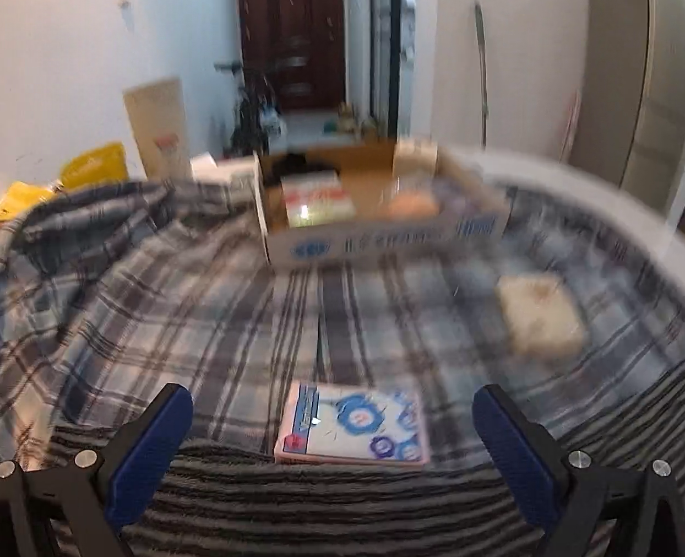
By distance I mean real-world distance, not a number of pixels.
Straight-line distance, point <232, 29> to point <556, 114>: 3.1 meters.
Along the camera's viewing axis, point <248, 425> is 0.2 meters out.
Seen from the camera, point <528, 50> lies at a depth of 1.2 meters.
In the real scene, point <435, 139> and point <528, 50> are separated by 0.7 meters, point to point.
